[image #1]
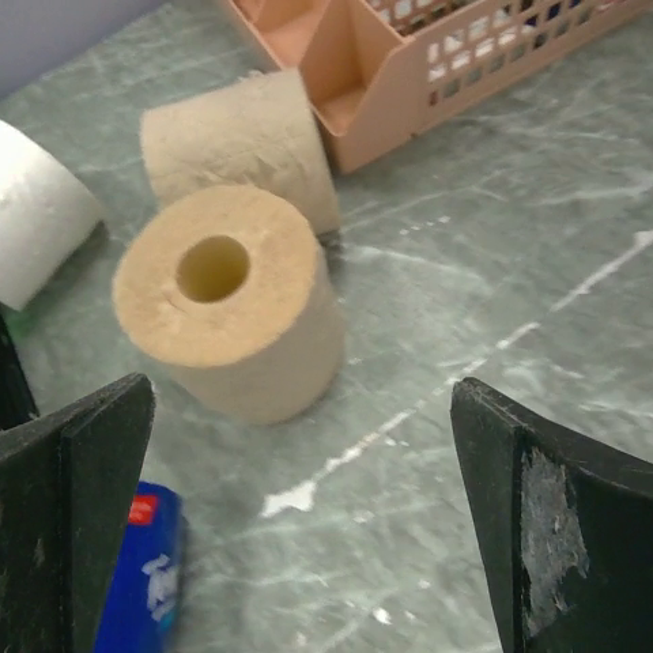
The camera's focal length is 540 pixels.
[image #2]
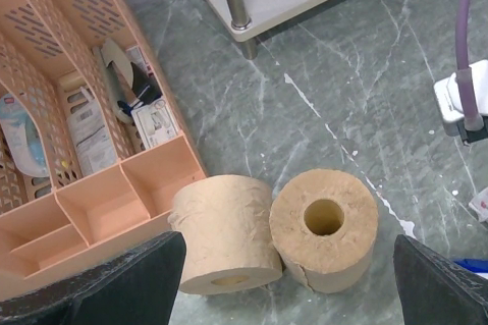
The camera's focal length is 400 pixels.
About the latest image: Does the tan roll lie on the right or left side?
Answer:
Right
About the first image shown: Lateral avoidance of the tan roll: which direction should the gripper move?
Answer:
Right
